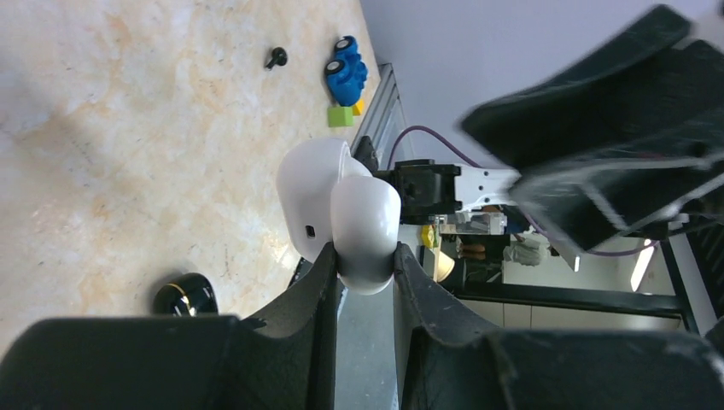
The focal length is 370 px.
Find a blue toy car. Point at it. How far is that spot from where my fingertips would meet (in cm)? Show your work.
Where the fingertips would meet: pixel (368, 253), depth ≈ 14.9 cm
Blue toy car: pixel (345, 70), depth ≈ 47.9 cm
Ahead = object depth - fingertip depth = 47.9 - 14.9 = 33.0 cm
Right of the fingertips ≈ -3.0 cm
Down from the fingertips ≈ -19.4 cm
Total distance = √(ahead² + right² + down²) = √(33.0² + (-3.0)² + (-19.4)²) = 38.4 cm
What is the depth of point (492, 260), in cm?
450.0
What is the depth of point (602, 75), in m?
0.169
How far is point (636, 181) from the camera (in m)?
0.168
